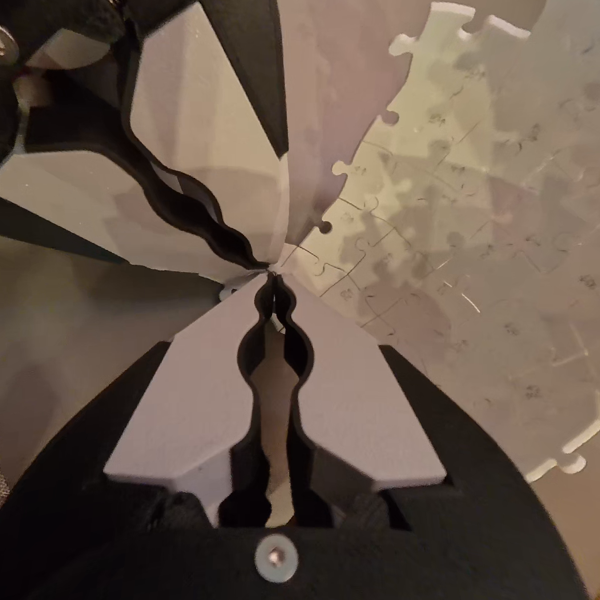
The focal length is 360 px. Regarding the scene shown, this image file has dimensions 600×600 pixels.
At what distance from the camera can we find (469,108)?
11.3cm

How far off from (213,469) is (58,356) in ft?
0.34

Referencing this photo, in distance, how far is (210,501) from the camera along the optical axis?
0.224 ft

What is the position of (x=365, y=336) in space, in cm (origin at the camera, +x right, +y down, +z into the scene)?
(1.8, 1.0, 10.0)

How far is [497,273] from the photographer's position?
0.12 metres

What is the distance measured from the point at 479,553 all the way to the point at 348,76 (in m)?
0.18

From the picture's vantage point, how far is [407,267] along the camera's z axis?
0.476 ft

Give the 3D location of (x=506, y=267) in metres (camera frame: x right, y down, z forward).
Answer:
(0.063, -0.009, 0.116)

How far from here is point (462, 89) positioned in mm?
111

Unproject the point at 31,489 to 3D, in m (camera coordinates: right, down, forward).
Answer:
(-0.046, 0.033, 0.057)

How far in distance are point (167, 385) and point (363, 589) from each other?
54 mm

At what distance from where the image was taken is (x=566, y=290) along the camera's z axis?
0.10 m

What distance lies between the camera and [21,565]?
0.156ft

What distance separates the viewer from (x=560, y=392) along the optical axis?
98 mm

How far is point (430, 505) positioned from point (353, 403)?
0.079 ft

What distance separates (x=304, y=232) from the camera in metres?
0.16
